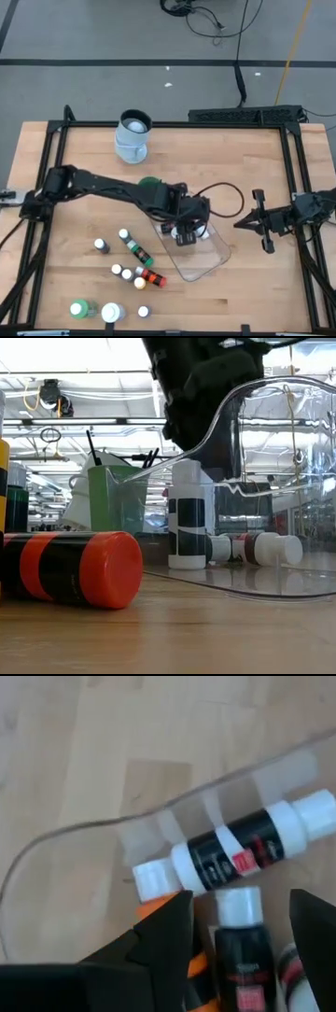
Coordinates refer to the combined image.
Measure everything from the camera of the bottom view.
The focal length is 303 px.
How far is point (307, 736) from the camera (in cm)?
20.0
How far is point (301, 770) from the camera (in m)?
0.199
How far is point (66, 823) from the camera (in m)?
0.214
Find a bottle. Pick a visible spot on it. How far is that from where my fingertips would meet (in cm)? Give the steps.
Where the fingertips would meet: pixel (239, 899), depth ≈ 11.0 cm
Bottle: pixel (238, 933), depth ≈ 15.9 cm
Ahead = object depth − fingertip depth = 15.9 − 11.0 = 4.9 cm
Right of the fingertips ≈ 0.4 cm
Down from the fingertips ≈ 2.6 cm
Straight-line distance = √(ahead² + right² + down²) = √(4.9² + 0.4² + 2.6²) = 5.6 cm
